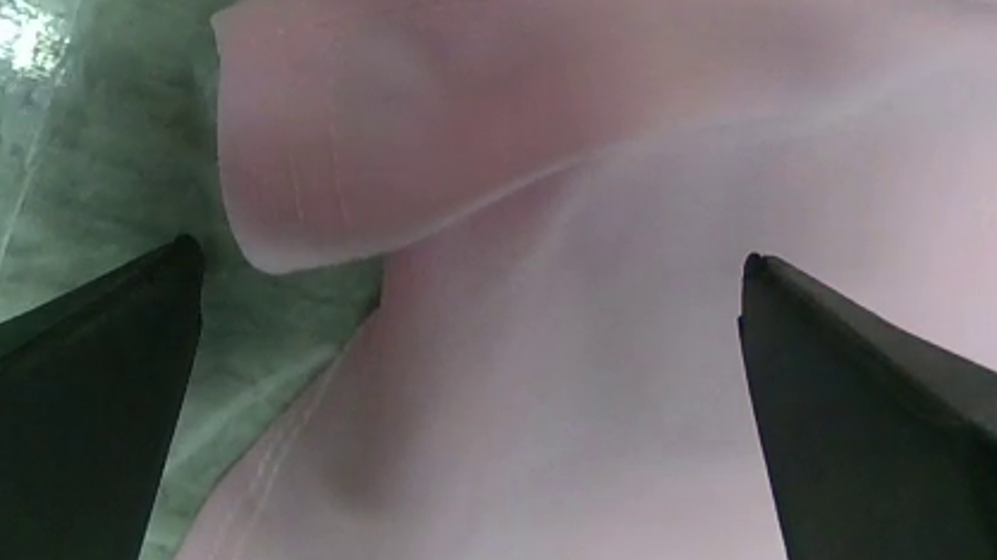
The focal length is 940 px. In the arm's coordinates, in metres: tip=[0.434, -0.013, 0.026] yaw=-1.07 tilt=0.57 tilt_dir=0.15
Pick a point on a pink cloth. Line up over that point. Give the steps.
Pink cloth: at (505, 525)
Where the gripper would land: (458, 243)
Error right in the image ≈ 0.008 m
Error up in the image ≈ -0.060 m
Image right, in the arm's axes = (cos(yaw), sin(yaw)) = (cos(-1.07), sin(-1.07)) = (0.480, -0.877)
Image up, in the arm's axes = (-sin(yaw), cos(yaw)) = (0.877, 0.480)
Move = error right × image right + error up × image up = 0.008 × (0.480, -0.877) + (-0.060) × (0.877, 0.480) = (-0.049, -0.036) m
New position = tip + move = (0.434, -0.013) + (-0.049, -0.036) = (0.385, -0.049) m
Distance to move = √((-0.049)² + (-0.036)²) = 0.061 m
Lined up already (within 0.02 m)? 0.061 ≥ 0.02, so no
